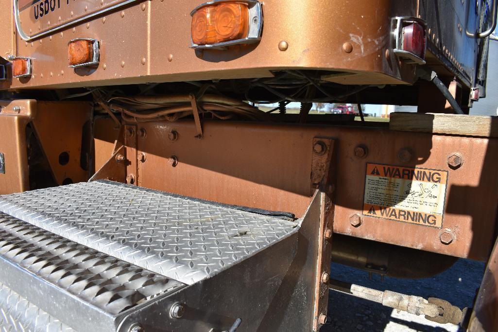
[request] Looking at this picture, how long is the warning sticker? I need it in centimetres. Reply in plain English.
[reply] I'd say 15.8 centimeters.
[request] How far does the orange clearance light seen at (82, 52) sit from the red tail light seen at (410, 39)? I need it in centimetres. Reply in plain English.
[reply] approx 67.9 centimeters
[request] What's nearer the camera in this picture, the red tail light seen at (410, 39) or the warning sticker? Reply in plain English.
[reply] Looks like the red tail light.
